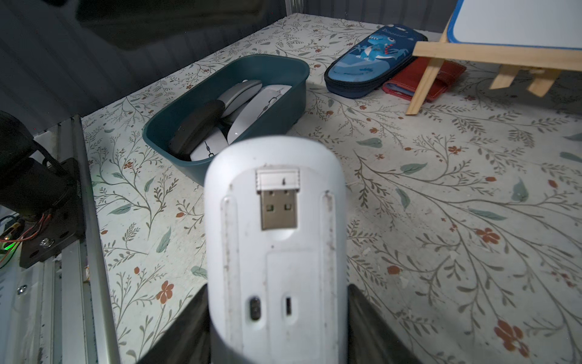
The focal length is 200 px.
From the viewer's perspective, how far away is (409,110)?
0.977ft

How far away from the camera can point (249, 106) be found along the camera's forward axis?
30.3cm

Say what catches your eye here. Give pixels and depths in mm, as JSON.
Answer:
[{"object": "mice", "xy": [256, 109], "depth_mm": 297}, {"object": "mouse", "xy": [277, 268], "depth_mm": 65}, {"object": "storage box", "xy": [277, 68], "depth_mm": 350}]

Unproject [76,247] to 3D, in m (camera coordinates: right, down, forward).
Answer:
(-0.268, 0.083, 0.265)

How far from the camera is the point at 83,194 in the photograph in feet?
1.071

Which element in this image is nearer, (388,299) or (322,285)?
(322,285)

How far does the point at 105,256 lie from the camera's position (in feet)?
0.812

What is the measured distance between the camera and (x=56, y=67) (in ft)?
1.476

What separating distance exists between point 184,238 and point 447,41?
1.251 feet

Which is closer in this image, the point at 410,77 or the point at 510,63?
the point at 510,63

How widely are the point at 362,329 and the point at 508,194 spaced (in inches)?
9.82

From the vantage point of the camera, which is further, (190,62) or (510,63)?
(190,62)

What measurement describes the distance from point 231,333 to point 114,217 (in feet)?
1.019

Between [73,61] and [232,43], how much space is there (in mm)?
407

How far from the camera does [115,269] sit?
23.4cm

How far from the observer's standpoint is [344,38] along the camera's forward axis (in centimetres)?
52.1

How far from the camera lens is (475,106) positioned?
294 mm

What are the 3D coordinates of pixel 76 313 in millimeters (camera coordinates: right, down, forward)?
(-215, 132, 213)
